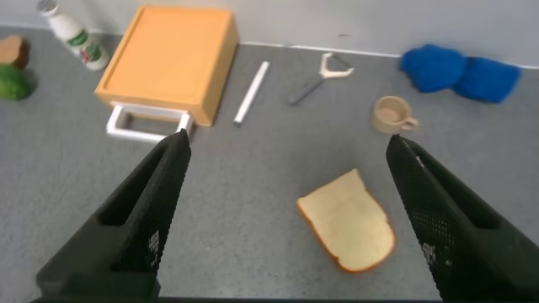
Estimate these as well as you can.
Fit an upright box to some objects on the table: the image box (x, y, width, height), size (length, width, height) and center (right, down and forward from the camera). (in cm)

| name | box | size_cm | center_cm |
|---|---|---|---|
| blue cloth | [453, 57, 67, 47] | [7.6, 5.2, 5.6] | [35.8, -11.1, 46.0] |
| blue cloth | [400, 44, 67, 49] | [8.8, 6.6, 5.7] | [28.0, -13.9, 47.9] |
| beige cup | [372, 96, 47, 38] | [6.8, 5.5, 3.7] | [20.6, -5.8, 46.2] |
| orange box | [95, 6, 143, 120] | [21.9, 20.1, 8.0] | [-17.7, -16.3, 51.9] |

